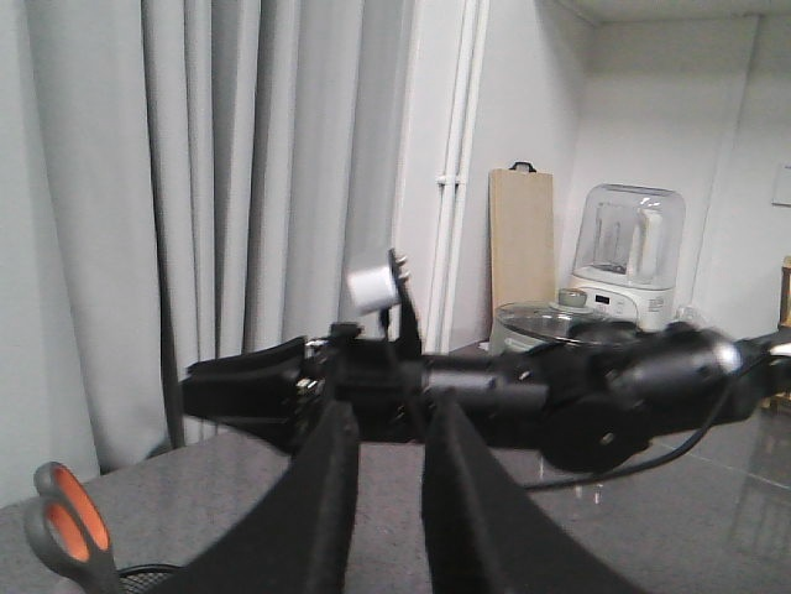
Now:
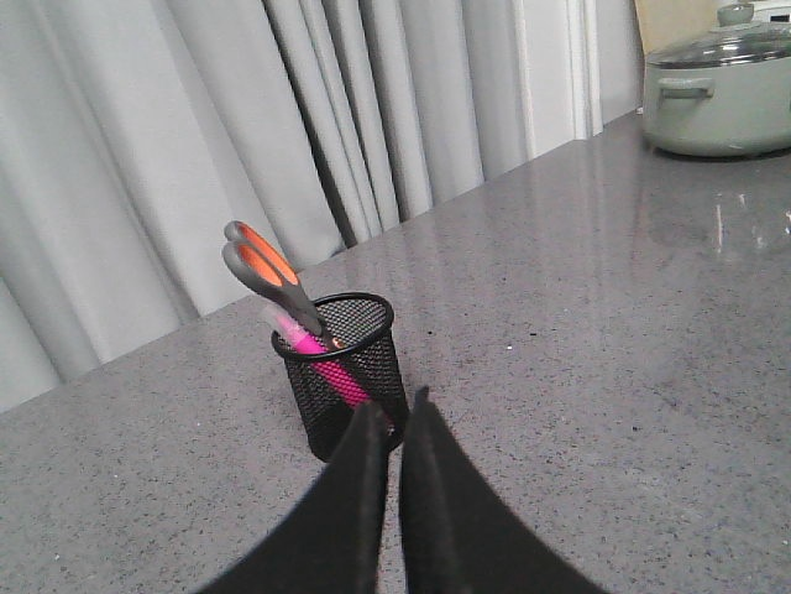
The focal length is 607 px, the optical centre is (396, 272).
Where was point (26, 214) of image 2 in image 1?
out of view
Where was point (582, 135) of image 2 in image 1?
hidden
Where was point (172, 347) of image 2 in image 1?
out of view
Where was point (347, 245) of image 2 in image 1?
[173, 443]
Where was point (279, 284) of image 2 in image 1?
[85, 556]
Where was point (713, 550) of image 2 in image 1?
out of view
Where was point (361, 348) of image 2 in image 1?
out of view
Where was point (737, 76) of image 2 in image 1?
hidden
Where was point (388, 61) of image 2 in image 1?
[266, 264]
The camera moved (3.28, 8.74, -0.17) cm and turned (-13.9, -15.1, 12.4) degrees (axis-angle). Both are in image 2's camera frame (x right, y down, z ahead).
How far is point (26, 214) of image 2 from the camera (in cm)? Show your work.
In image 1: out of view, so can't triangulate
Estimated depth ~ 56.7 cm
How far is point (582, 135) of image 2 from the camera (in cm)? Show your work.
In image 1: hidden, so can't triangulate
Estimated depth ~ 111.6 cm
